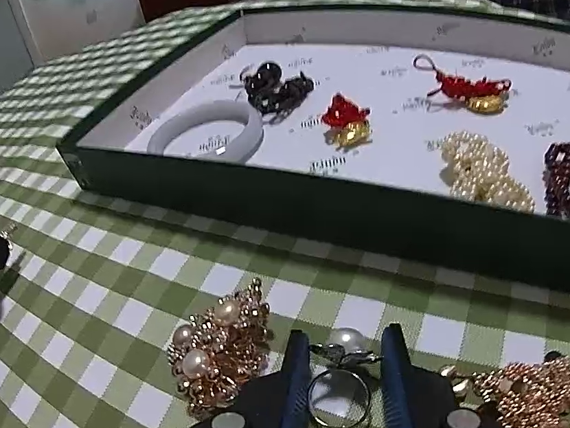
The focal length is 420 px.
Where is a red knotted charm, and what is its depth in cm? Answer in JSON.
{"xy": [347, 122], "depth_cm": 21.4}
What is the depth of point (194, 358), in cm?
11.8
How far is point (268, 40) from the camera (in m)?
0.330
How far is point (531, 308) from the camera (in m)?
0.137
